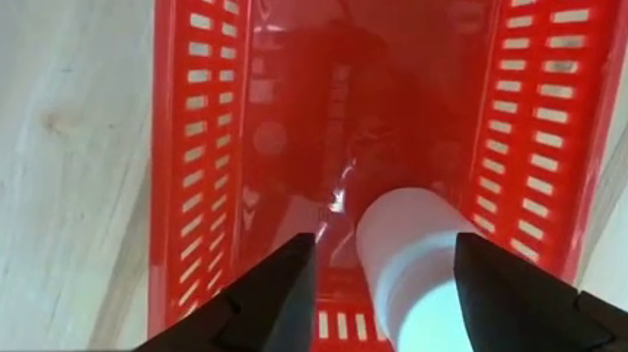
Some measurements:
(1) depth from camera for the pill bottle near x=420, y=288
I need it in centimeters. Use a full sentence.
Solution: The estimated depth of the pill bottle near x=420, y=288 from the camera is 11.4 cm.
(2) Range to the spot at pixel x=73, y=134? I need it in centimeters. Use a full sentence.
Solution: The spot at pixel x=73, y=134 appears at a camera distance of 17.2 cm.
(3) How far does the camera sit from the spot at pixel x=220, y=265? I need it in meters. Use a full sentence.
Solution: In this image, the depth of the spot at pixel x=220, y=265 is roughly 0.168 m.
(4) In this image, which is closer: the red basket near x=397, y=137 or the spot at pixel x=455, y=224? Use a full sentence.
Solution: Of the red basket near x=397, y=137 and the spot at pixel x=455, y=224, nearest the camera position is the spot at pixel x=455, y=224.
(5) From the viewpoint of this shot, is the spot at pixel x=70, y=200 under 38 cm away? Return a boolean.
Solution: true
